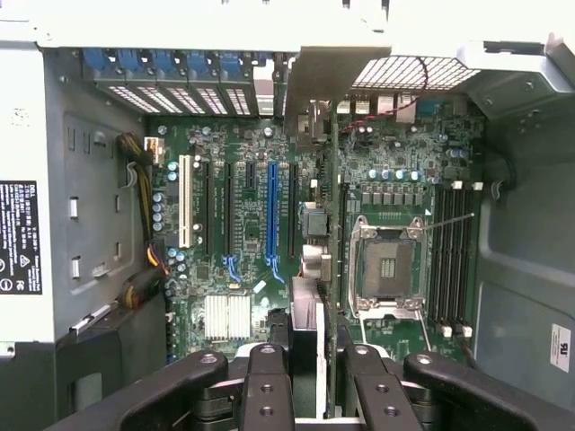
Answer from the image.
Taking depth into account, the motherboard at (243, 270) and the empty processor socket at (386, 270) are 6 in apart.
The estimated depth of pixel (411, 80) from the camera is 11 in.
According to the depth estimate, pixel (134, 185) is 12 in from the camera.
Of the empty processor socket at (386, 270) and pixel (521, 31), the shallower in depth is pixel (521, 31).
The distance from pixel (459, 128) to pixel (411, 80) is 4 in.
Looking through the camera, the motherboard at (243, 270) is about 14 in away.
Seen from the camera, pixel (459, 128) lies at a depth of 14 in.
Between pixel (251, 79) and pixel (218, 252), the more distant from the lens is pixel (218, 252).
